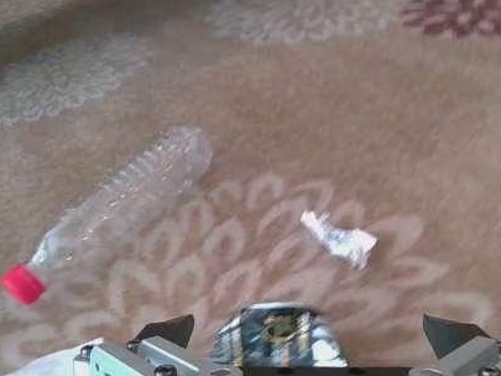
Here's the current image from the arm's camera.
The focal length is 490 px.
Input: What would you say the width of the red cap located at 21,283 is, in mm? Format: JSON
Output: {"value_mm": 31}
